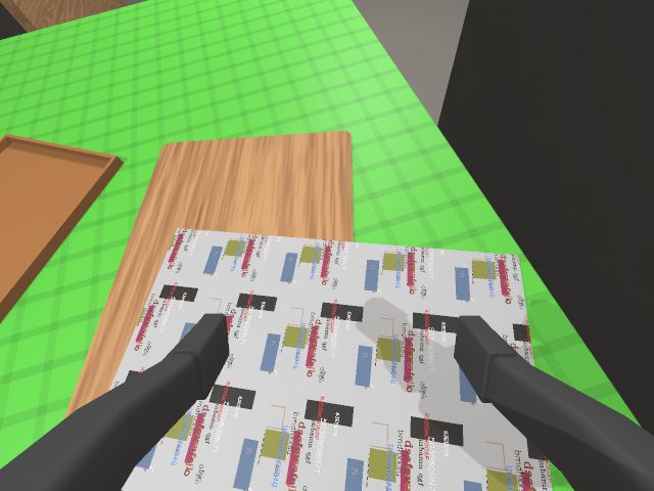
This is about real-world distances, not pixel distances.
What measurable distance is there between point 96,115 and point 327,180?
1.051 feet

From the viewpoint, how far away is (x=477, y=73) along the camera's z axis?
0.731 m

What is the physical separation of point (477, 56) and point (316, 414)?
0.820 metres

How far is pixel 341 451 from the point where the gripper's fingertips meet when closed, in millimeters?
113

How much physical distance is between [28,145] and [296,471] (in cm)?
46.3

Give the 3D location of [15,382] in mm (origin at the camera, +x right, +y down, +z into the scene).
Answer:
(-243, 107, 245)

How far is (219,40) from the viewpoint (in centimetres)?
44.5

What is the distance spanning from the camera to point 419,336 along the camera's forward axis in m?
0.227

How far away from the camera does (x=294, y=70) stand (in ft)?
1.292

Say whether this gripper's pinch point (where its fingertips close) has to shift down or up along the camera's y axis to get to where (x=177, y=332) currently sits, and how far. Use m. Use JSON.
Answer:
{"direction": "down", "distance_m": 0.030}

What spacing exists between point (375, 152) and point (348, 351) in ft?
0.638

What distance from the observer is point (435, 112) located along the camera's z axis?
46.94 inches

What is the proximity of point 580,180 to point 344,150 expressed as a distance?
19.26 inches

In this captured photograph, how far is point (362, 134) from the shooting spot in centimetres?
33.0

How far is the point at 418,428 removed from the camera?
0.201m

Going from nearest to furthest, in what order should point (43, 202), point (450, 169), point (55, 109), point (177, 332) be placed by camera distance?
point (177, 332) < point (450, 169) < point (43, 202) < point (55, 109)

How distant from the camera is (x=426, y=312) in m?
0.234

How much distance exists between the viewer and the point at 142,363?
0.239m

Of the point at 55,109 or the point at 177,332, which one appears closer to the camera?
the point at 177,332

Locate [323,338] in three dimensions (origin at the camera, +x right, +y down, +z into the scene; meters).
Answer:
(-0.003, 0.069, 0.233)

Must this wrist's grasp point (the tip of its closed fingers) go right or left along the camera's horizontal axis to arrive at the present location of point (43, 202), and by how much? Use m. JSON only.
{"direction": "left", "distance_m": 0.304}

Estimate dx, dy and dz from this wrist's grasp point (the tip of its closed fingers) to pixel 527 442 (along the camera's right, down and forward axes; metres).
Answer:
(0.116, 0.081, 0.057)

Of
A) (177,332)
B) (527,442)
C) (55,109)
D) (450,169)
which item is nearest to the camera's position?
(527,442)

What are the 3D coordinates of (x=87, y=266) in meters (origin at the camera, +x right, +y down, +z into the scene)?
(-0.221, 0.019, 0.289)

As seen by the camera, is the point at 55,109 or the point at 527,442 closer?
the point at 527,442

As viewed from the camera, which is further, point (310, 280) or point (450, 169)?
point (450, 169)

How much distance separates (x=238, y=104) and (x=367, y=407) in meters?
0.347
